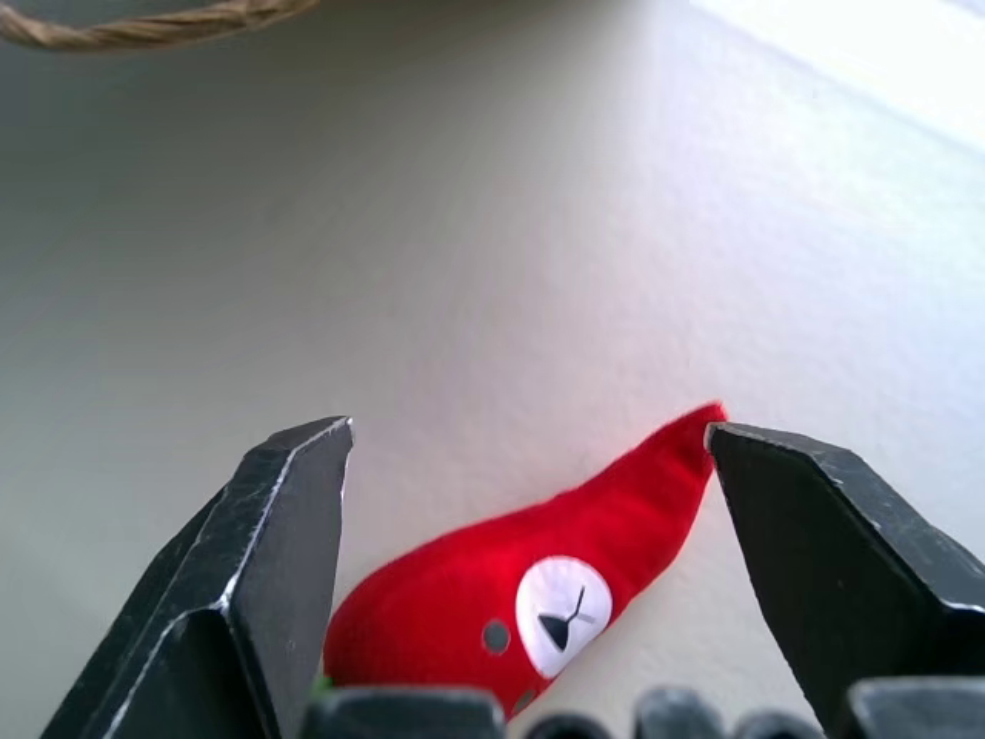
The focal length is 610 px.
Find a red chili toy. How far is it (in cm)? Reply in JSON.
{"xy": [524, 591], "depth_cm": 14.0}
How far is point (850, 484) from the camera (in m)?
0.070
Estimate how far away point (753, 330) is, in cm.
19.0
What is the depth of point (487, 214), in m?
0.206
